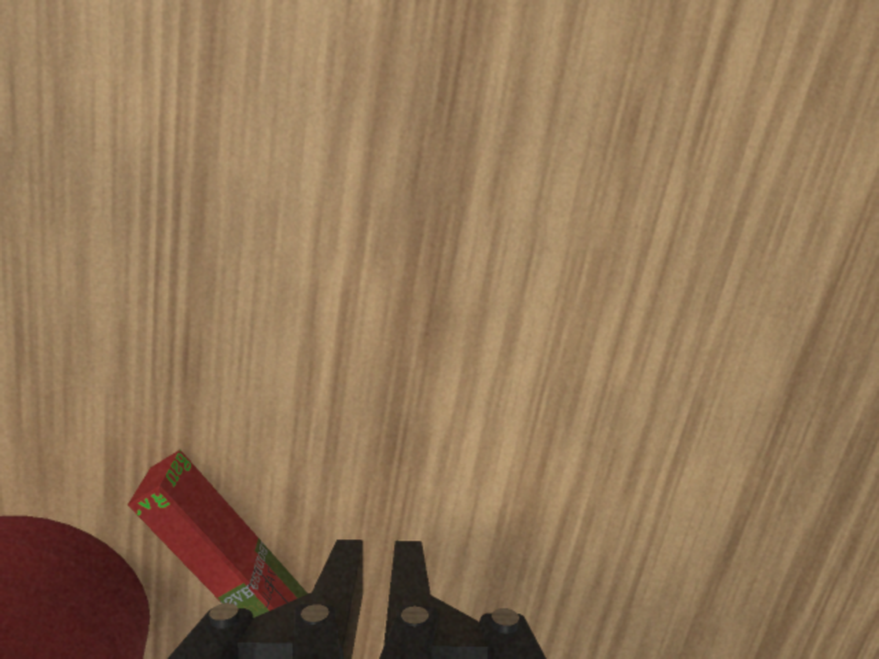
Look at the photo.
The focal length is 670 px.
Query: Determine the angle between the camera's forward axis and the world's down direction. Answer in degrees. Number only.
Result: 21
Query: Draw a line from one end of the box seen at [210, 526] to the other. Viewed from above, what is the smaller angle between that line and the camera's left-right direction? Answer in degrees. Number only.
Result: 59
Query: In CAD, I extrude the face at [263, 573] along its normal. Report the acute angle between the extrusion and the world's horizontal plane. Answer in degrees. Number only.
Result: 0
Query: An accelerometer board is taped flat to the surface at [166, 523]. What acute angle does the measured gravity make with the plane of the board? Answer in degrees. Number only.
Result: 90
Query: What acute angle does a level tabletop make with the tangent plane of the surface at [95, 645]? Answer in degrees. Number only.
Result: 80
